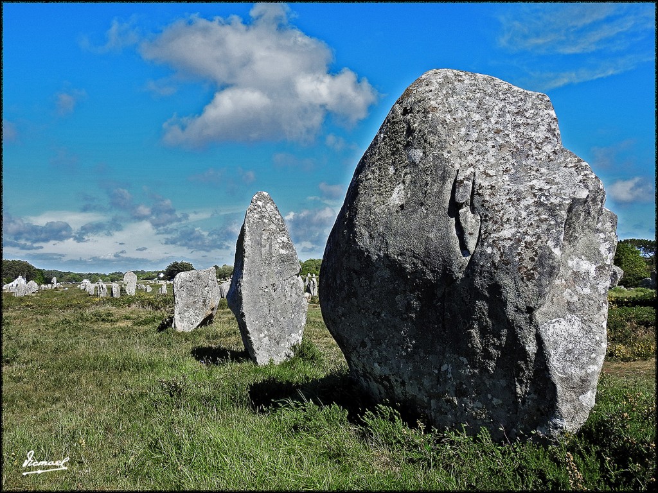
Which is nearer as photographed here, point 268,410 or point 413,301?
point 413,301

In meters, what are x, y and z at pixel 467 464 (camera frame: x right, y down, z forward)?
(1.21, 1.91, 4.00)

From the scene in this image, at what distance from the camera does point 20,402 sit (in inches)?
284

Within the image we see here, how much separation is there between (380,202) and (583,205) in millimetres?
1878

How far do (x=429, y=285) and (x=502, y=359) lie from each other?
0.92 metres

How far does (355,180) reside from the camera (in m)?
5.26

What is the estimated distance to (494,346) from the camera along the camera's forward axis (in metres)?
4.07

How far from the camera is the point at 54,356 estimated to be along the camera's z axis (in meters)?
10.5

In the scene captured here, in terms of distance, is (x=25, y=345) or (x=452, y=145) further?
(x=25, y=345)

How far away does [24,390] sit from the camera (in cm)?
781

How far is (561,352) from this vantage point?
152 inches

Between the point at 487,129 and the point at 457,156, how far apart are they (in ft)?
1.42

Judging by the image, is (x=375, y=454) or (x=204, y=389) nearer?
(x=375, y=454)

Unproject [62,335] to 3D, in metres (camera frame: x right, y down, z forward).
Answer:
(-8.24, 2.75, 14.09)

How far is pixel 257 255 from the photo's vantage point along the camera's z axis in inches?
382

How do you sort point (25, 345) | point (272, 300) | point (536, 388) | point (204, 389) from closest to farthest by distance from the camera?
point (536, 388) → point (204, 389) → point (272, 300) → point (25, 345)

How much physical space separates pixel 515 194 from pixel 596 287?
109 centimetres

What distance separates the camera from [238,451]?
14.4 feet

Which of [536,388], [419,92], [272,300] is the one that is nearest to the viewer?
[536,388]

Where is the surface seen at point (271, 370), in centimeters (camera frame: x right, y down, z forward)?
(-104, 223, 823)

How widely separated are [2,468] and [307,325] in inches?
458

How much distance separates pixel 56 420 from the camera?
6.18 metres

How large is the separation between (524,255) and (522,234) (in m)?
0.19
